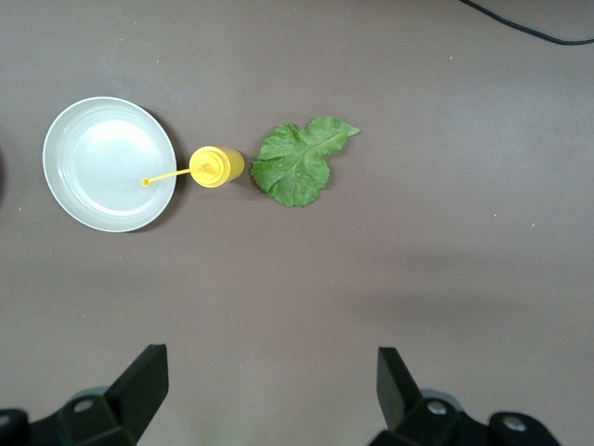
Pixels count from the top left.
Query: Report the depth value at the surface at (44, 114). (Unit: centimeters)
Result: 54 cm
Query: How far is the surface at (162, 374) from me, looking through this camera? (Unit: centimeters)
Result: 14 cm
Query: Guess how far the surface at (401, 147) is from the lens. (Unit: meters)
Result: 0.55 m
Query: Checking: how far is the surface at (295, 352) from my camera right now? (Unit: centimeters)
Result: 61 cm
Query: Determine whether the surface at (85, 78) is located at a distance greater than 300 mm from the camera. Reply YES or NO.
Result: YES
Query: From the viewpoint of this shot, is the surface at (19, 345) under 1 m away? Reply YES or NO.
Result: YES
